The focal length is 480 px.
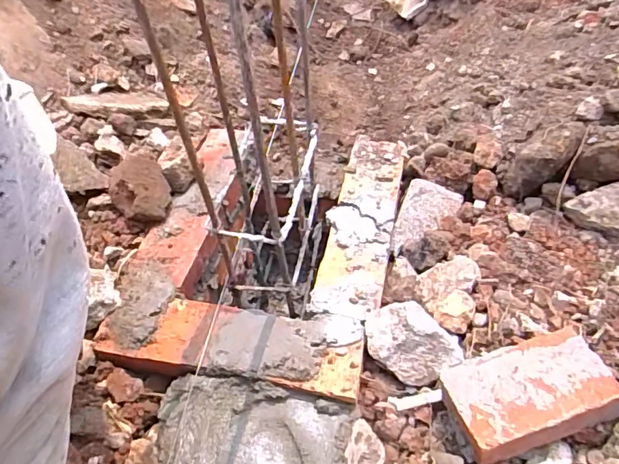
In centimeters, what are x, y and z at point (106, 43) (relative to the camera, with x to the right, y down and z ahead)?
(-33.9, -31.4, 81.1)

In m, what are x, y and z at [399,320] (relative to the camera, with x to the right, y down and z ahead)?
(0.091, 0.090, 0.490)

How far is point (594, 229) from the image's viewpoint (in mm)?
584

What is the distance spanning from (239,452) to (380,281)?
239mm

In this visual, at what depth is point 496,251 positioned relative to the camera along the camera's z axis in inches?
22.69

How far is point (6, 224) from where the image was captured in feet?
0.473

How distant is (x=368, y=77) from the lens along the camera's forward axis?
103.1 centimetres

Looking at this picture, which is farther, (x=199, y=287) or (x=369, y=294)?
(x=199, y=287)

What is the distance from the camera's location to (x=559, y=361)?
42.8 centimetres

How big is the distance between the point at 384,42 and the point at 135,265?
78.4 centimetres

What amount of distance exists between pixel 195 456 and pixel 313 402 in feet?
0.404

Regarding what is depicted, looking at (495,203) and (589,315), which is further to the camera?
(495,203)

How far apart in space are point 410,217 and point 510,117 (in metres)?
0.211

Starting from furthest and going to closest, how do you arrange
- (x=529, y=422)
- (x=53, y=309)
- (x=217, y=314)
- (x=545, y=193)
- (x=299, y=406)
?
(x=545, y=193), (x=217, y=314), (x=299, y=406), (x=529, y=422), (x=53, y=309)

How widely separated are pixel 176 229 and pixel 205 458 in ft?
0.970

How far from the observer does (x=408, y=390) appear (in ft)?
1.601

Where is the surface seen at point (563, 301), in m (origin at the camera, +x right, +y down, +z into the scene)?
(0.272, 0.075, 0.519)

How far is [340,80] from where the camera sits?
103.8cm

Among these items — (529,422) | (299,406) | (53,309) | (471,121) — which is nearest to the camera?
(53,309)

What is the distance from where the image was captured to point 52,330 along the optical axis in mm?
196

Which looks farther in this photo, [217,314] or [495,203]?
[495,203]

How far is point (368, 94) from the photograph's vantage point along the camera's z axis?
0.993 meters

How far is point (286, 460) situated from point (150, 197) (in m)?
0.369
